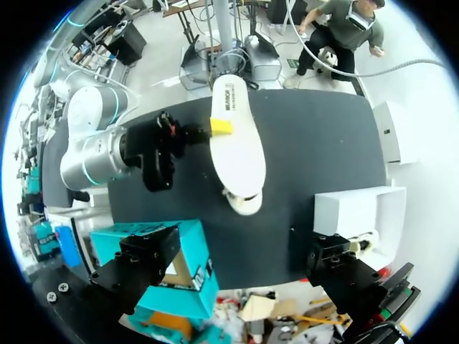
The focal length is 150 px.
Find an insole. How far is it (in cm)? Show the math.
Location: (237, 143)
Edge pixels: (209, 141), (257, 132)
Size in the image = sqrt((257 - 209)^2 + (141 - 132)^2) = 49 px
True size: about 8.1 cm
Depth = focal length * true size / size in the image = 150 * 8.1 / 49 = 24.8 cm
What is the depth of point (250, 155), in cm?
23.8
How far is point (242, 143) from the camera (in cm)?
24.0
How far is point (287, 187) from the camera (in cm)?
43.8
